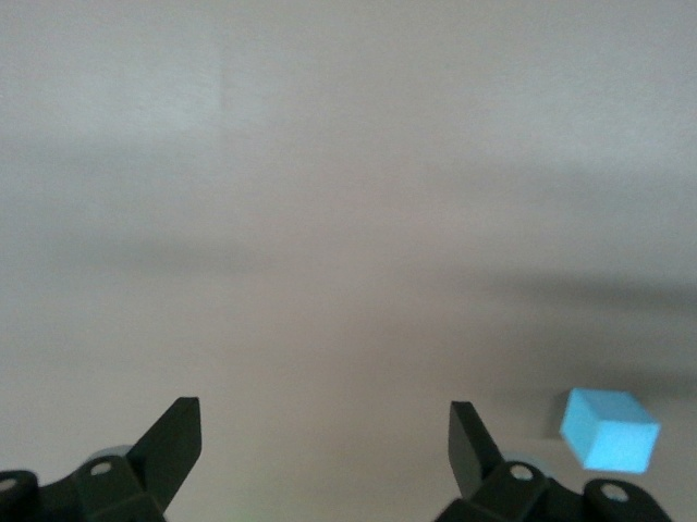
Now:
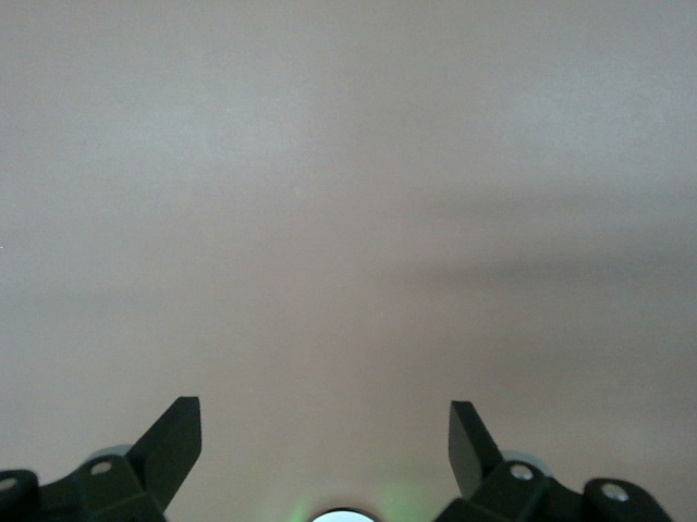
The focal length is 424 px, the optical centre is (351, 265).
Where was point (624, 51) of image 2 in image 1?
[520, 73]
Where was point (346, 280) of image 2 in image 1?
[153, 323]
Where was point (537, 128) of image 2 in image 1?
[398, 163]
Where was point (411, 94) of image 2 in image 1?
[233, 98]
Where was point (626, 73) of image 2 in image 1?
[521, 103]
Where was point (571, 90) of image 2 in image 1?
[446, 117]
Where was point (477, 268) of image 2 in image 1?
[314, 328]
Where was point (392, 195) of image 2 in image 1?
[208, 226]
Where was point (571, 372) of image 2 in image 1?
[426, 464]
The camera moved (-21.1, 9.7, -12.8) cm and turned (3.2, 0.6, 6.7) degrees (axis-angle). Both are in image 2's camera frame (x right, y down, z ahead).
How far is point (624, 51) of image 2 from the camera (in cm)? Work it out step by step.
Same point in image 1: (520, 73)
Lens distortion: small
With the camera's turn undone = (520, 73) rotated by (-3.2, -0.6, -6.7) degrees = (489, 84)
Parallax in x = 489 − 624 = -135 px
Pixels from centre = 489 − 351 = 138 px
Depth = (focal length × move right − pixels from centre × move ahead) ÷ parallax = (424 × (-21.1) − 138 × (-12.8)) ÷ (-135) = (-8946.4 − (-1766.4)) ÷ (-135) = -7180 ÷ (-135) = 53.2 cm
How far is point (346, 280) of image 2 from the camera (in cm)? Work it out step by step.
Same point in image 1: (153, 323)
Lens distortion: small
With the camera's turn undone = (153, 323) rotated by (-3.2, -0.6, -6.7) degrees = (155, 371)
Parallax in x = 155 − 346 = -191 px
Pixels from centre = 155 − 351 = -196 px
Depth = (focal length × move right − pixels from centre × move ahead) ÷ parallax = (424 × (-21.1) − (-196) × (-12.8)) ÷ (-191) = (-8946.4 − 2508.8) ÷ (-191) = -11455.2 ÷ (-191) = 60.0 cm
